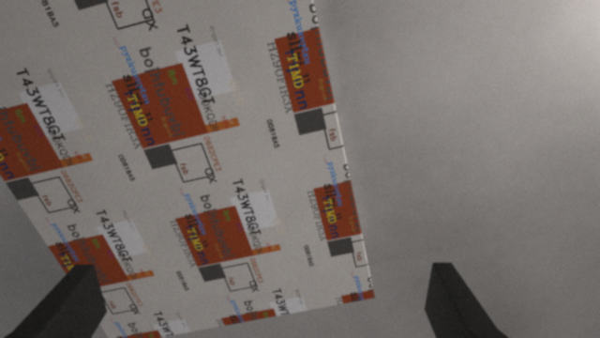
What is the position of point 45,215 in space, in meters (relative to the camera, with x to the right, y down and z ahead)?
(-0.149, 0.027, 0.224)

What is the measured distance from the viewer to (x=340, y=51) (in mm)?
233

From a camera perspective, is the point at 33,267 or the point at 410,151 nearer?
the point at 410,151

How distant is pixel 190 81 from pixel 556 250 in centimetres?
30.0

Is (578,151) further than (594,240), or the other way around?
(594,240)

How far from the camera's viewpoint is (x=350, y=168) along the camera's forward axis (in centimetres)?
26.8

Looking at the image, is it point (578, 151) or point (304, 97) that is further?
point (578, 151)

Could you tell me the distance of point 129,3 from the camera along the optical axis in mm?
174

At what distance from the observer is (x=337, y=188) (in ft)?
0.713

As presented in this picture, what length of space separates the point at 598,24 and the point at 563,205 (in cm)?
12.7

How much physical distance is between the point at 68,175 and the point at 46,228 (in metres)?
0.042

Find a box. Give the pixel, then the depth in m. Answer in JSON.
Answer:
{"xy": [182, 157], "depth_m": 0.208}

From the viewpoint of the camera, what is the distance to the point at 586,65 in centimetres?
23.8

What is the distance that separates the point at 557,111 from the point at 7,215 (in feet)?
1.291

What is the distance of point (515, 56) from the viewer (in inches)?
9.26

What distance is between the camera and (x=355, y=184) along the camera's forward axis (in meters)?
0.274

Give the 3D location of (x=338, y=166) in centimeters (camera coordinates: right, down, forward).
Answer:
(2.1, -0.1, 21.1)

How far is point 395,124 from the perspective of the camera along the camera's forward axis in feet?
0.833
